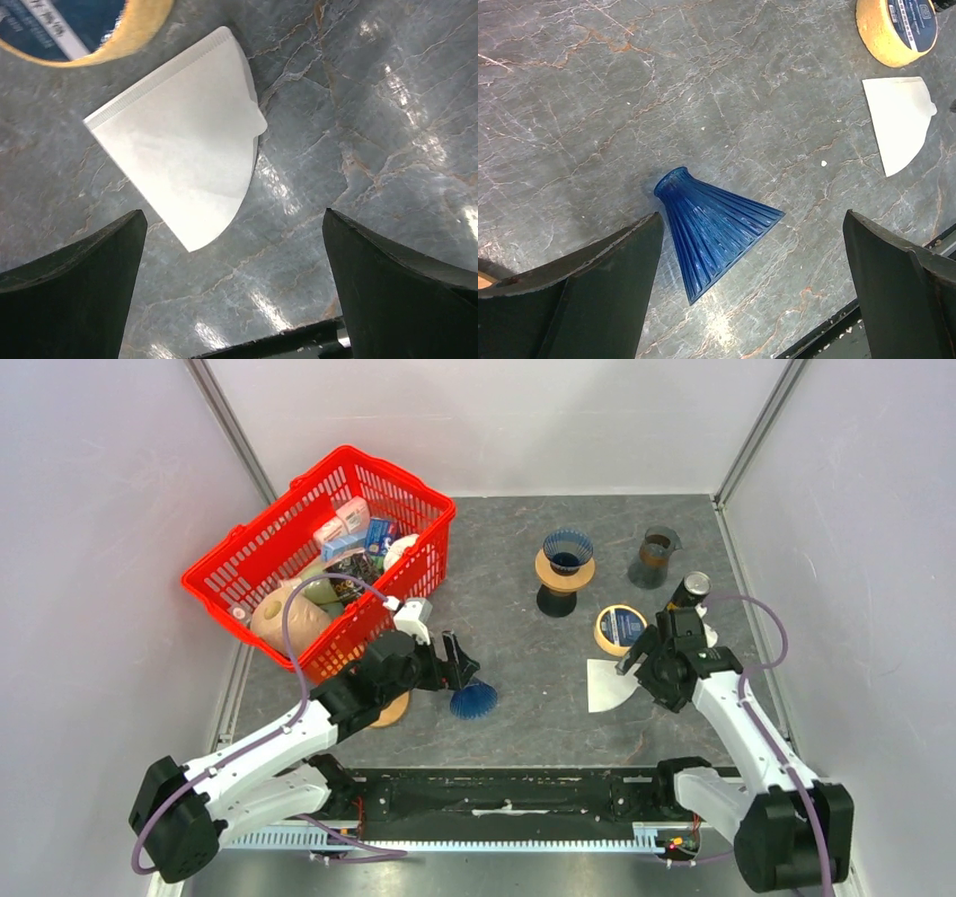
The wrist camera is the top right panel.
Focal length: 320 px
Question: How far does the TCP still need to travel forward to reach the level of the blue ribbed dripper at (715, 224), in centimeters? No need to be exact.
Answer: It's 3 cm.

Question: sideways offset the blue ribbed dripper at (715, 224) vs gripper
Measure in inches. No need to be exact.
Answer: Should be 1 in to the left.

